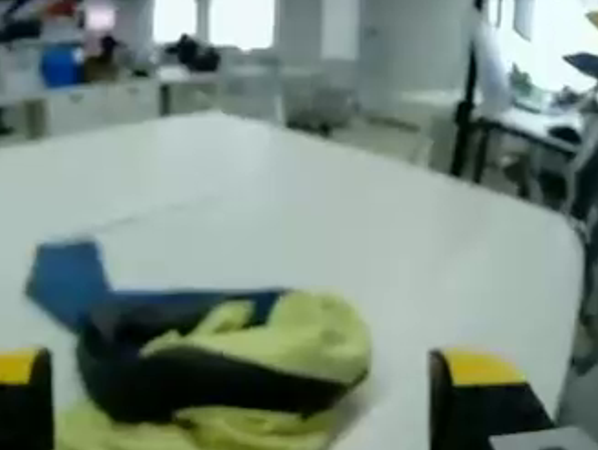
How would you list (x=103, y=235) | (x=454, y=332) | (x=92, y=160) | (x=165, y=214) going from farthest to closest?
(x=92, y=160), (x=165, y=214), (x=103, y=235), (x=454, y=332)

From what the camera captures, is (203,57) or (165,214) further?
(203,57)

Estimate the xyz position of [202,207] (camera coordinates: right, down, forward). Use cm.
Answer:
(-15.0, -2.7, 59.3)

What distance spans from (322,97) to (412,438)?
3414 millimetres

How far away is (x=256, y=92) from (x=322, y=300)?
2.39 metres

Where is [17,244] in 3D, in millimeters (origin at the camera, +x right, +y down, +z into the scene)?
(-376, 35, 426)

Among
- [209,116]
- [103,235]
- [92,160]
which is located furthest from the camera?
[209,116]

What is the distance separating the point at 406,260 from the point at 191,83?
98.20 inches

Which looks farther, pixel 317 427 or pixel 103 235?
pixel 103 235

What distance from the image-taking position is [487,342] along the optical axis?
35.4 centimetres

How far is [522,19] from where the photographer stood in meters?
1.33

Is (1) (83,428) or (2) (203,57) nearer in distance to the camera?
(1) (83,428)

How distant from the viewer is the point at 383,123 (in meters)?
5.25

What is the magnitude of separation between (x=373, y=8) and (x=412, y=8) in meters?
0.57

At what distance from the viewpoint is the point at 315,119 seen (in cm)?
351.2

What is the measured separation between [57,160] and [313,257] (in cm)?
63.3

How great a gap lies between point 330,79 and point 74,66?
7.683 feet

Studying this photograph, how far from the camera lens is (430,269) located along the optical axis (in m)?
0.48

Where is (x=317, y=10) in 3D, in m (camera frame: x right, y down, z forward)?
(0.279, -2.417, 3.952)

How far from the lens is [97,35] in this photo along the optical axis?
14.065 feet

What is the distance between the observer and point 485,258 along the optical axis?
0.51m

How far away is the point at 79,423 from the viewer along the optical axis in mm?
221

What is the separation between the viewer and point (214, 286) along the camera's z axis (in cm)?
41.5
